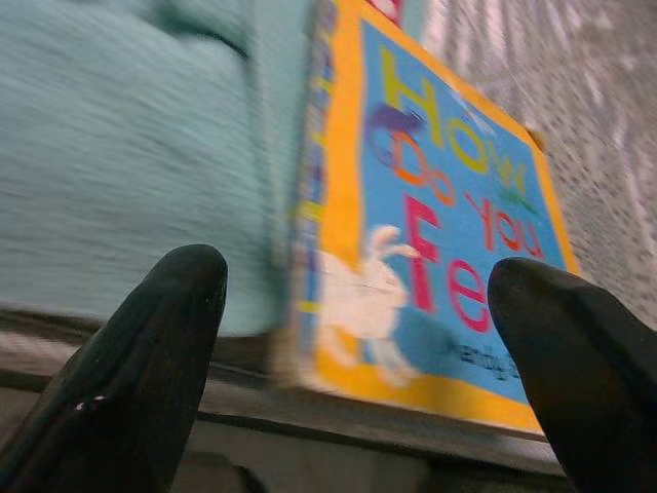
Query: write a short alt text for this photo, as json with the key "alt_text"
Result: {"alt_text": "a colorful children's book with a white rabbit on its cover, next to teal fabric, seen between two dark gripper fingers"}
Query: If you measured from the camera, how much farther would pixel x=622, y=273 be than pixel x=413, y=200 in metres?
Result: ~0.101m.
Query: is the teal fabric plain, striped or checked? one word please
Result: plain
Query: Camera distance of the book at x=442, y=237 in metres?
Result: ~0.143m.
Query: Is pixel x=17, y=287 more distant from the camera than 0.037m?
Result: Yes.
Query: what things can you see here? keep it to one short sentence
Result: there's a children's book, some teal cloth, a grey patterned surface and two black gripper fingers.
